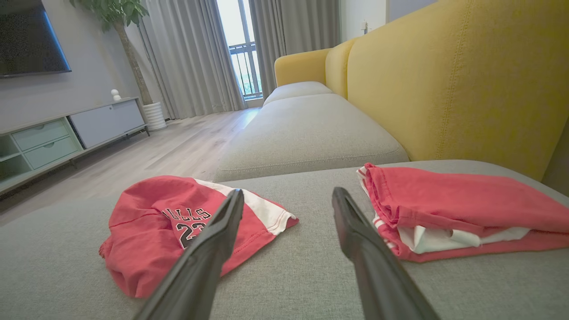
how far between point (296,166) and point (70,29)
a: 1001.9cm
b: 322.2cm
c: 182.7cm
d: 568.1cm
b
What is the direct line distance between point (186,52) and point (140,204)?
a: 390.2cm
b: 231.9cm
a
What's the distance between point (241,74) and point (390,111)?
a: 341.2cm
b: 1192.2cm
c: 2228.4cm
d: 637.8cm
a
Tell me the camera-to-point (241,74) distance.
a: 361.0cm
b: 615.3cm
a
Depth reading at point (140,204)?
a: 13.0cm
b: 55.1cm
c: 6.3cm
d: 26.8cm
d
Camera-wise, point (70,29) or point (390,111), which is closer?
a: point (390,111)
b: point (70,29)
a
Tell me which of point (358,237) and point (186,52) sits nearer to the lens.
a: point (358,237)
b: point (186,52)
a
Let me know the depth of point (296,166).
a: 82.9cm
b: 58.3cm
b
